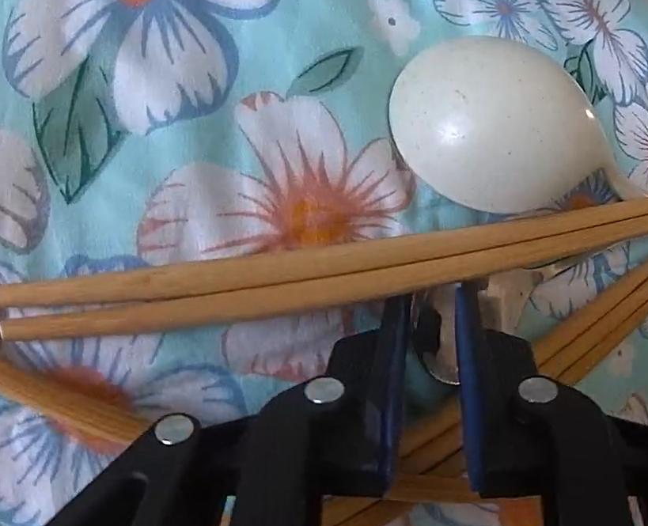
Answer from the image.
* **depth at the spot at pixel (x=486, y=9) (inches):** 5.3
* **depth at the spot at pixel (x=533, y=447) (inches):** 2.6
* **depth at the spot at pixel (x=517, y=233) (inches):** 4.8
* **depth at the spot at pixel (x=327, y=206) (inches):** 4.4
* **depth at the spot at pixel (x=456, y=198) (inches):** 4.8
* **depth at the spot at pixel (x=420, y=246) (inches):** 4.5
